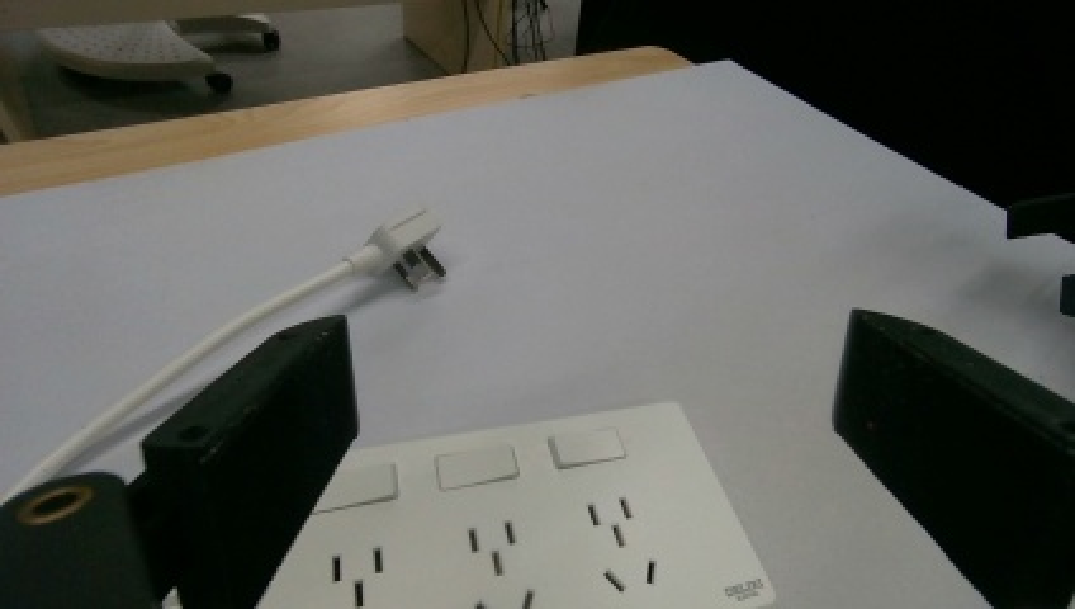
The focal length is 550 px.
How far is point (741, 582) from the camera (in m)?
0.19
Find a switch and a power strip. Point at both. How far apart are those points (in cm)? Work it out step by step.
Switch: at (482, 465), depth ≈ 20.5 cm
Power strip: at (566, 513), depth ≈ 19.7 cm
Gap in the image plane ≈ 3.4 cm
Depth gap = 20.5 - 19.7 = 0.8 cm
Straight-line distance = √(gap in the image plane² + depth gap²) = √(3.4² + 0.8²) = 3.5 cm
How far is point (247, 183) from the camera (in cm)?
34.2
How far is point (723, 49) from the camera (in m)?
1.12
